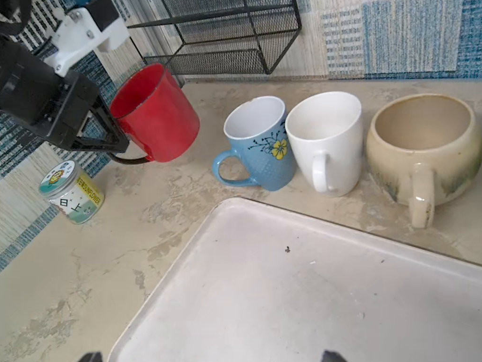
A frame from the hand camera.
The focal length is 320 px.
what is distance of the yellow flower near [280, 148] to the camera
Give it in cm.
40.2 cm
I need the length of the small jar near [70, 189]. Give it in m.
0.109 m
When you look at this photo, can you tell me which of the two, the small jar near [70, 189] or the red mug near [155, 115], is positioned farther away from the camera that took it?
the small jar
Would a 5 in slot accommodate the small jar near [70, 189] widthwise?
yes
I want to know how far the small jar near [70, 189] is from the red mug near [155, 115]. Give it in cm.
30.2 cm
